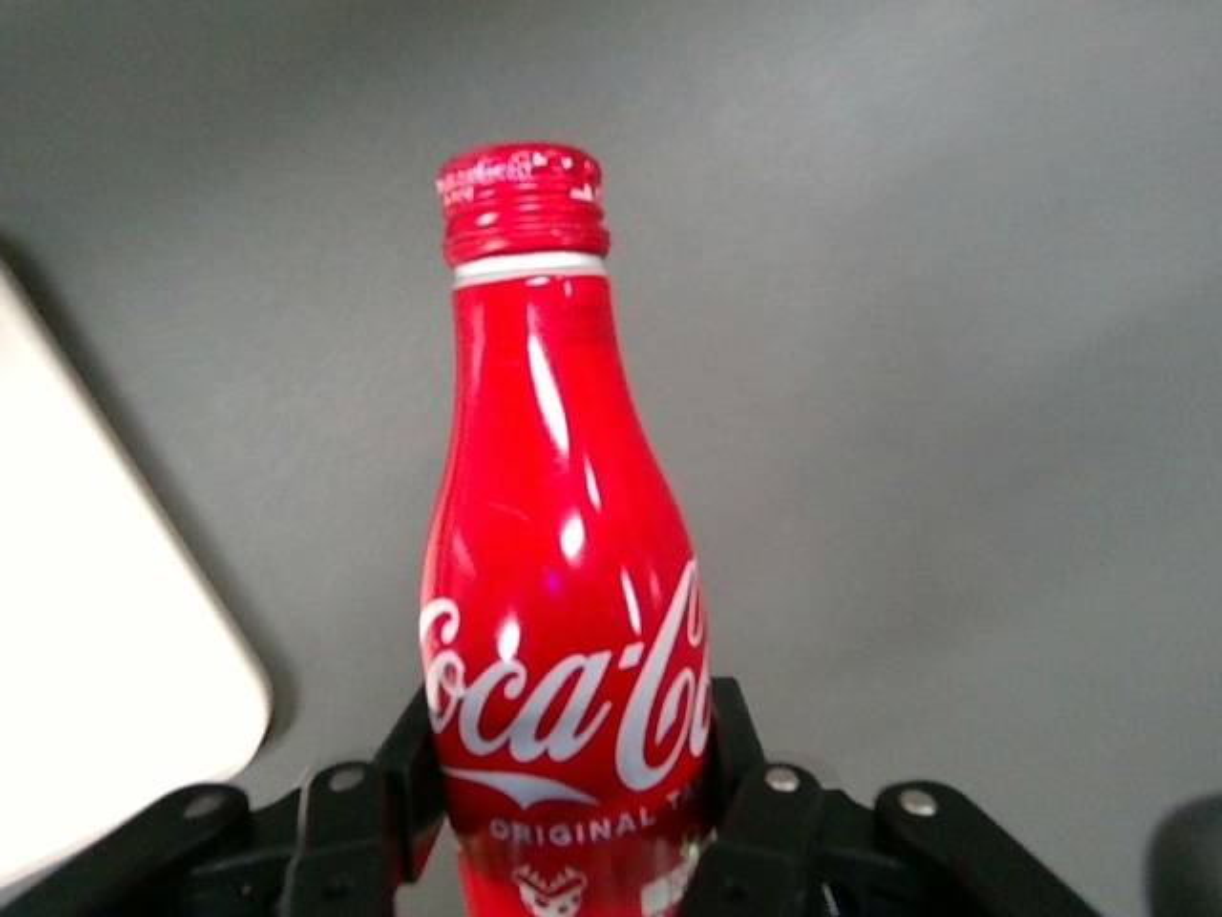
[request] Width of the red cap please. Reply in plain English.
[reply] The true width of the red cap is 0.6 in.
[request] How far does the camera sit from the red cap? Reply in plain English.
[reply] The range from the camera to the red cap is 4.3 in.
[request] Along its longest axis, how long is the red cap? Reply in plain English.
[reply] The estimate for the length of the red cap is 1.0 in.
